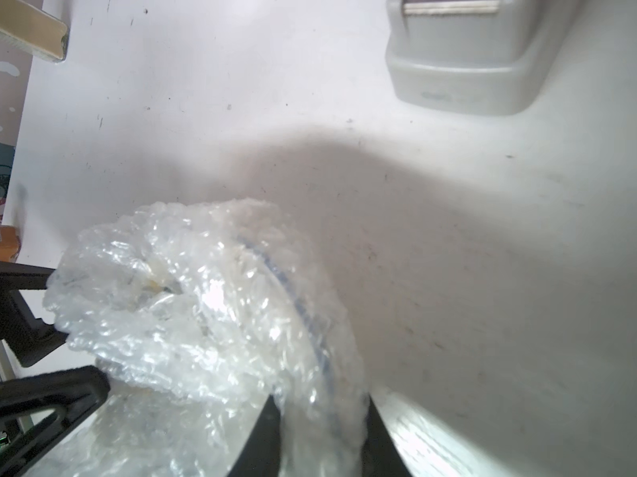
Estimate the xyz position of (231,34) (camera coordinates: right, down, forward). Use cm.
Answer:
(-5.6, -12.3, 17.2)

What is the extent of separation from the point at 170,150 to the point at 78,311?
12.7 centimetres

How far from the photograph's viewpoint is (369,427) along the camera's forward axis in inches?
2.76

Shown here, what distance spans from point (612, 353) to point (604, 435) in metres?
0.02

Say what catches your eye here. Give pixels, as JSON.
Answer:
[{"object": "bowl", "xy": [294, 297]}]

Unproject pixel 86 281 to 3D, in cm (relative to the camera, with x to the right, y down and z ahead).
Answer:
(-9.7, 1.7, 11.2)

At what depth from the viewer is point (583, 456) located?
8.4 cm

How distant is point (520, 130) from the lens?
94 millimetres

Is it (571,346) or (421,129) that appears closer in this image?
(571,346)

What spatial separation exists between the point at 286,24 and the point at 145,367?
0.17 m

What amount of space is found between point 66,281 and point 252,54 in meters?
0.15

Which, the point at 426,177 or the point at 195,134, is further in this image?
the point at 195,134

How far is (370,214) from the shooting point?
0.391ft

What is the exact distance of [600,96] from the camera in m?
0.08

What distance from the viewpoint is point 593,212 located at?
0.08 meters

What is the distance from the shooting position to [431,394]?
107mm

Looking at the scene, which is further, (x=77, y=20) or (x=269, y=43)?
(x=77, y=20)

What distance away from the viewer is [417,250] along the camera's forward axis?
0.11 m
